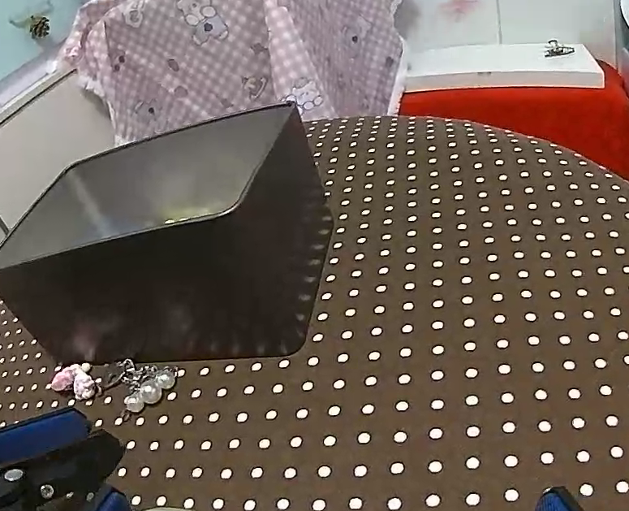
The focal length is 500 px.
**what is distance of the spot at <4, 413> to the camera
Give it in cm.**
22.2cm.

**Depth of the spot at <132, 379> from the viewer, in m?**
Depth: 0.210m.

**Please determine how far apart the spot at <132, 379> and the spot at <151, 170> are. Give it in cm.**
Around 11.5cm, point to point.

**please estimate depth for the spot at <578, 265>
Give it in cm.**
Roughly 19.4cm.

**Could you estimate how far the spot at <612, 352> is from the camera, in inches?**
Close to 6.1in.

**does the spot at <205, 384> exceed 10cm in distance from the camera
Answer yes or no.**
Yes.

